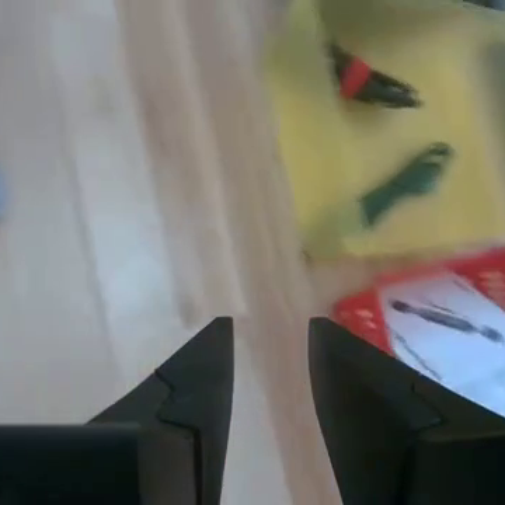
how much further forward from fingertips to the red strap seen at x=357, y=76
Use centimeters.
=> Approx. 26.9 centimeters.
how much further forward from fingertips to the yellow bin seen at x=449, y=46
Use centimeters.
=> Approx. 36.5 centimeters.
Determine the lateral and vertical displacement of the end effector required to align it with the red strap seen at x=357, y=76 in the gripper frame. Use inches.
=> Right by 3.3 inches, up by 2.4 inches.
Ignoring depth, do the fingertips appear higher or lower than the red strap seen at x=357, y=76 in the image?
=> Lower.
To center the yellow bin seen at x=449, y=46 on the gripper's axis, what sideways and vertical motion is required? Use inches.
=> Right by 7.6 inches, up by 3.5 inches.
